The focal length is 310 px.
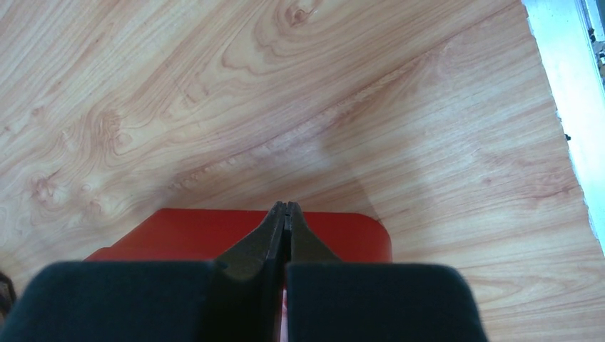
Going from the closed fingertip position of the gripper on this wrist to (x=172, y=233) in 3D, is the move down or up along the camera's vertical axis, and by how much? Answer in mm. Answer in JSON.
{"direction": "down", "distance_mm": 22}

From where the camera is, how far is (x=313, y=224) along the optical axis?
0.178 meters

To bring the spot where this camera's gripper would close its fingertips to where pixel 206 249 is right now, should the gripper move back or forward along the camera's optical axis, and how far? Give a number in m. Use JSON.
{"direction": "forward", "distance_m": 0.026}

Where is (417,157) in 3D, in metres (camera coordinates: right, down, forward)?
(0.061, -0.006, 0.158)

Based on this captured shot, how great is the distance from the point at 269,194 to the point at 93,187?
6.17 inches

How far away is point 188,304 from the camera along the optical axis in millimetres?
32

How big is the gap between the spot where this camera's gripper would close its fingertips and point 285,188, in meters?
0.043

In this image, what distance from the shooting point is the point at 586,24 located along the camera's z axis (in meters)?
0.127

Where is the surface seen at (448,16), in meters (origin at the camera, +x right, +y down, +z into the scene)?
(0.063, -0.065, 0.128)

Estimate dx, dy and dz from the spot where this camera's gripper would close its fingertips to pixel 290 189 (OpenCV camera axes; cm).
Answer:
(0.0, -0.7, 4.1)

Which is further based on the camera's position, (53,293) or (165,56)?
(165,56)

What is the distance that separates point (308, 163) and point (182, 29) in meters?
0.101

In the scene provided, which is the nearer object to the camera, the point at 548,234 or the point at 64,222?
the point at 548,234

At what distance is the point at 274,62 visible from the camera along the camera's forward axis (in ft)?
0.523

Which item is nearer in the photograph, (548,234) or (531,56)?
(531,56)

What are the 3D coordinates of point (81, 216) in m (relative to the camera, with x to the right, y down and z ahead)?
(-0.194, 0.042, 0.271)

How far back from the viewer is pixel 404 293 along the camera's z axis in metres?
0.032

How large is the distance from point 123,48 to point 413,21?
0.536 feet

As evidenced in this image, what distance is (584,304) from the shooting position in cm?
16.4

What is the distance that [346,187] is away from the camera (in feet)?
0.583

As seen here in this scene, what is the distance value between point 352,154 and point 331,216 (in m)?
0.041

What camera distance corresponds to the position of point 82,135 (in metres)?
0.226

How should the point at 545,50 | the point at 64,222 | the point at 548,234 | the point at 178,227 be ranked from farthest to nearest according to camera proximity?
the point at 64,222 > the point at 178,227 > the point at 548,234 > the point at 545,50

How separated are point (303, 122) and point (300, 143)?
0.013 meters

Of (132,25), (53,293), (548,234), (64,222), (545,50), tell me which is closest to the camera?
(53,293)

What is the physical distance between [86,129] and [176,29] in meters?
0.114

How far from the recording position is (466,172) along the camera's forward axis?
15.3 centimetres
